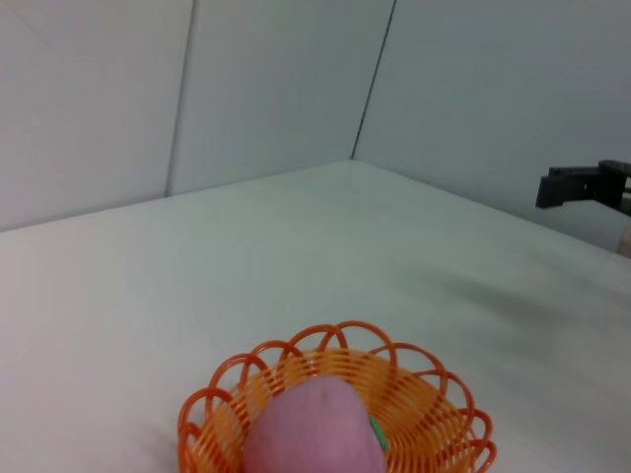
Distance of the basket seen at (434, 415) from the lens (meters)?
0.310 meters or so.
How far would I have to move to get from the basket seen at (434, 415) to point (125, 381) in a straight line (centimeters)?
approx 16.0 centimeters
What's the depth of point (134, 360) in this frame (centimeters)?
The camera is 33.2 centimeters from point (134, 360).
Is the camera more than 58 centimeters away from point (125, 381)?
no
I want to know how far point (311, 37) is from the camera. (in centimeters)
65.5 centimeters, roughly.
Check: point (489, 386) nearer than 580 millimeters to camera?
yes
